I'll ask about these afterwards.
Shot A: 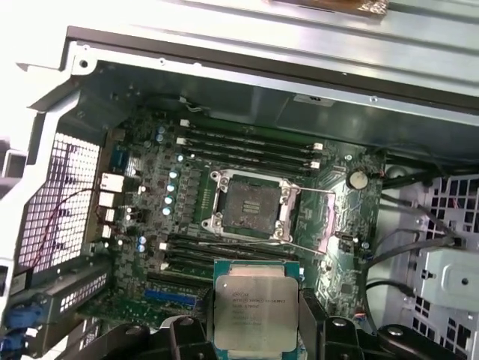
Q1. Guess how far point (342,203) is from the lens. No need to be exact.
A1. 34 cm

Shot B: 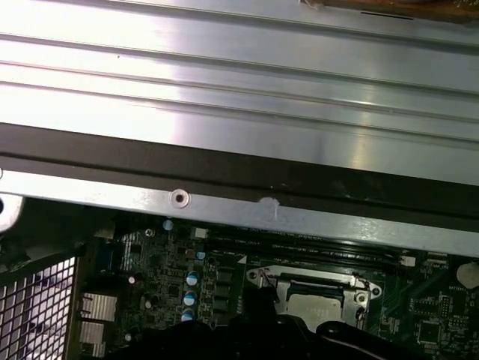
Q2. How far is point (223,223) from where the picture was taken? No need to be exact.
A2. 8 cm

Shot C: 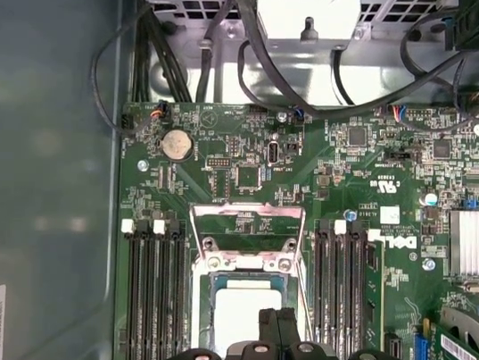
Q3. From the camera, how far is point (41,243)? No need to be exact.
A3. 17 cm

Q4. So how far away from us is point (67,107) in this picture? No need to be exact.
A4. 19 cm

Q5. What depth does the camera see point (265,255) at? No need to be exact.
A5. 24 cm

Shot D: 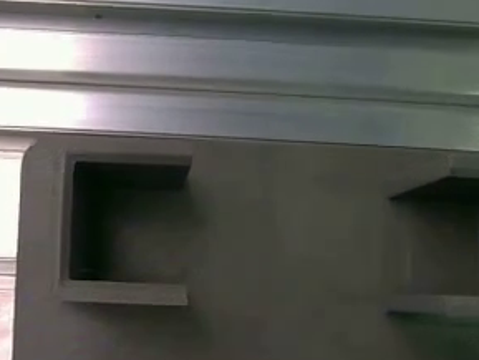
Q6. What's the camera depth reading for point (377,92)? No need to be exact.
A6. 21 cm

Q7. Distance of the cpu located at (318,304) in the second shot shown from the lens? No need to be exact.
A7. 22 cm

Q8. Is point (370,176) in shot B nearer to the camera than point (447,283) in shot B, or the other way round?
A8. point (370,176) in shot B

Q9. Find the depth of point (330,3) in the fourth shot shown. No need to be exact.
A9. 22 cm

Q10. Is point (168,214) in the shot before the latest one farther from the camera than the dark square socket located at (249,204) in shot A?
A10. no

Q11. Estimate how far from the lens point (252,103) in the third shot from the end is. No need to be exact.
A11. 25 cm

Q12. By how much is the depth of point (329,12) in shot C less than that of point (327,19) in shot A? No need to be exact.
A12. 20 cm

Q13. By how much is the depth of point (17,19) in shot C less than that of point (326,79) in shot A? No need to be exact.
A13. 4 cm

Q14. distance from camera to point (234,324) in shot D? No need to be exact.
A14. 19 cm

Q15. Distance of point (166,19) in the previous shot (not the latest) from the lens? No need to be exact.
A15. 26 cm

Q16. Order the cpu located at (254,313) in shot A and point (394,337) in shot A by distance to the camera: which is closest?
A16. point (394,337) in shot A

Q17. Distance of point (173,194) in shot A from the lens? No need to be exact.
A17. 34 cm

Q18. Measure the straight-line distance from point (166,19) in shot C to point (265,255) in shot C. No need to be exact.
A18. 18 cm

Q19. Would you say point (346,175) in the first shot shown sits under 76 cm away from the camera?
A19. yes

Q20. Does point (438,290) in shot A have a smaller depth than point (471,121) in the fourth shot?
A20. no

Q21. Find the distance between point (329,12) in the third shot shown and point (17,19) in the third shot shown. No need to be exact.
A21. 13 cm

